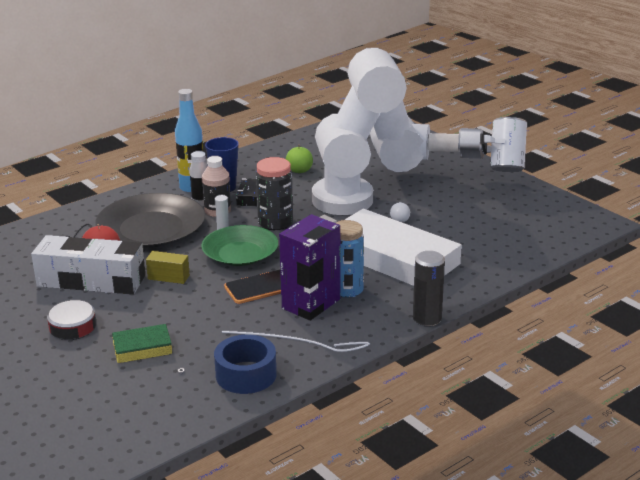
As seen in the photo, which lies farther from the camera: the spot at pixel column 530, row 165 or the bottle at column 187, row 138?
the spot at pixel column 530, row 165
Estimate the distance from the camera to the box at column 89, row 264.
approximately 6.6 feet
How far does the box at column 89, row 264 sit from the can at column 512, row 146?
approximately 3.1 feet
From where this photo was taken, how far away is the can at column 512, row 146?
approximately 7.6 feet
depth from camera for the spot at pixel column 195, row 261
approximately 7.0 feet
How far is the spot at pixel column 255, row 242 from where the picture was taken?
approximately 7.2 feet
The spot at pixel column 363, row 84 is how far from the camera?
approximately 7.1 feet
